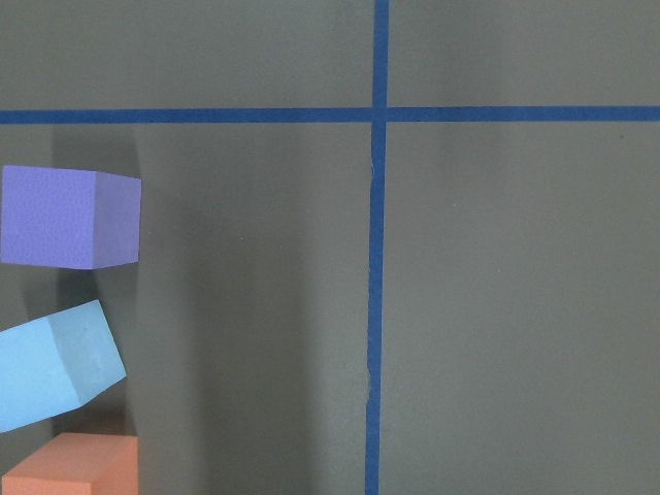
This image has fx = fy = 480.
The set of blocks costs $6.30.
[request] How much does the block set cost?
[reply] The block set costs $6.30.
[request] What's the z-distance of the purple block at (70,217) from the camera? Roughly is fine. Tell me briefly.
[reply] That's 290 mm.
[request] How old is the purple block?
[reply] Can't tell from the photo.
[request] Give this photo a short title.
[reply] Colored blocks beside crossed blue lines
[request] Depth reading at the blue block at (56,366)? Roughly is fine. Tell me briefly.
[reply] Looks like 297 mm.
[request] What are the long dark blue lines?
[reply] Probably strips of tape.
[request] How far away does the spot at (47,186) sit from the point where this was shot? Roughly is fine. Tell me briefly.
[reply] Estimated at 290 mm.
